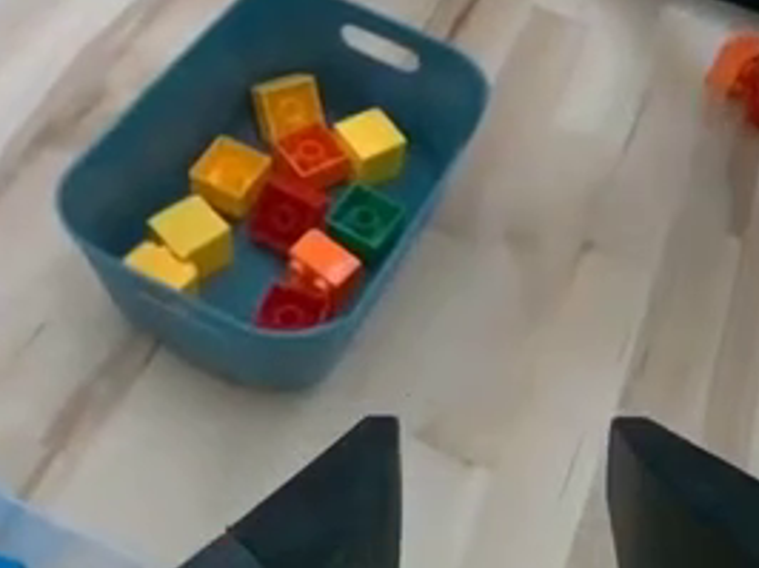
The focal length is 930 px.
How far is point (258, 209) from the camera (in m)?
0.493
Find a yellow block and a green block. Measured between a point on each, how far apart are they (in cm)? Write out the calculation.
Yellow block: at (369, 135), depth ~ 51.3 cm
Green block: at (363, 215), depth ~ 49.4 cm
Offset in the image plane ~ 4.6 cm
Depth offset = 51.3 - 49.4 = 1.9 cm
Distance = sqrt(offset in the image plane**2 + depth offset**2) = sqrt(4.6**2 + 1.9**2) = 5.0 cm
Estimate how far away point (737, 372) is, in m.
0.498
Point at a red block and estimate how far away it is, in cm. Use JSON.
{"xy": [292, 206], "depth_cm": 48.6}
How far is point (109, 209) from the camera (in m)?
0.448
